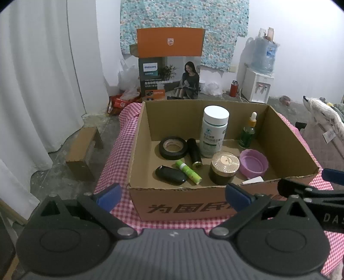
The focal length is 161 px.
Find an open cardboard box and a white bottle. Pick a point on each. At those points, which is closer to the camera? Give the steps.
Open cardboard box: pixel (193, 207), depth ≈ 21.4 cm
White bottle: pixel (214, 131), depth ≈ 31.0 cm
Comparison: 21.4 < 31.0
Answer: open cardboard box
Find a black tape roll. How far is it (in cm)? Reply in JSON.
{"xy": [173, 147], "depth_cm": 37.4}
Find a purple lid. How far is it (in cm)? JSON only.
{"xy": [253, 163], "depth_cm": 34.0}
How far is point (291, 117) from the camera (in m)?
1.46
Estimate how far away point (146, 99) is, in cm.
117.6
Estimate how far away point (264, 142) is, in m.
0.38
